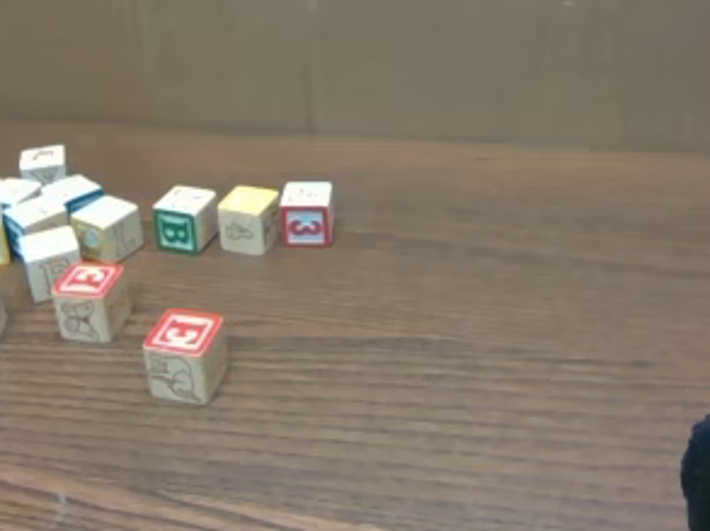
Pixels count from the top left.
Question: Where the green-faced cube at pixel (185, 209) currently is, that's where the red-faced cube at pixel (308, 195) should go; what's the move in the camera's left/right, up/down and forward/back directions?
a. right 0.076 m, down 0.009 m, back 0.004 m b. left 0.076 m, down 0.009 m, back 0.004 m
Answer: b.

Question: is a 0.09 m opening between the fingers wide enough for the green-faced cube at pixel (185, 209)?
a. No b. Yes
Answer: b.

